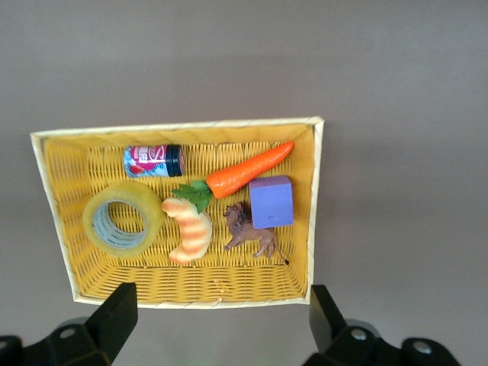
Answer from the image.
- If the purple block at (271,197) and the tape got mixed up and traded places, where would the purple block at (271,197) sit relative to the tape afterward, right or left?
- left
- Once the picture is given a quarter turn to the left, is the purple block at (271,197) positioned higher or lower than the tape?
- higher
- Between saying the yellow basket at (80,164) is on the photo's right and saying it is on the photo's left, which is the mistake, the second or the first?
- the first
